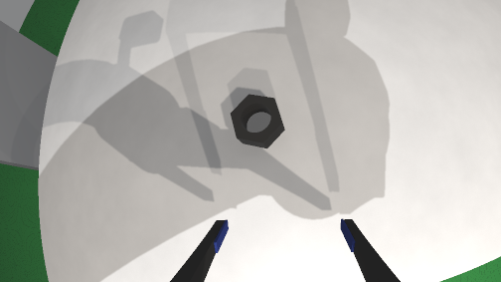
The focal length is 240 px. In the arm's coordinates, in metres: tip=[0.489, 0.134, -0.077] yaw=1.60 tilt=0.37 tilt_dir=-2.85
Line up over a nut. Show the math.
Nut: pixel (252, 109)
Spot straight below the gripper: (287, 222)
Error right in the picture ≈ -0.027 m
Error up in the picture ≈ 0.094 m
Picture right, in the arm's axes = (cos(yaw), sin(yaw)) = (cos(1.60), sin(1.60)) = (-0.029, 1.000)
Picture up, in the arm's axes = (-sin(yaw), cos(yaw)) = (-1.000, -0.029)
Move = error right * picture right + error up * picture up = -0.027 * (-0.029, 1.000) + 0.094 * (-1.000, -0.029) = (-0.093, -0.030) m
New position = tip + move = (0.489, 0.134) + (-0.093, -0.030) = (0.396, 0.104) m
Distance to move = sqrt((-0.093)^2 + (-0.030)^2) = 0.098 m
Lined up before moving (within 0.02 m)? 0.098 >= 0.02, so no
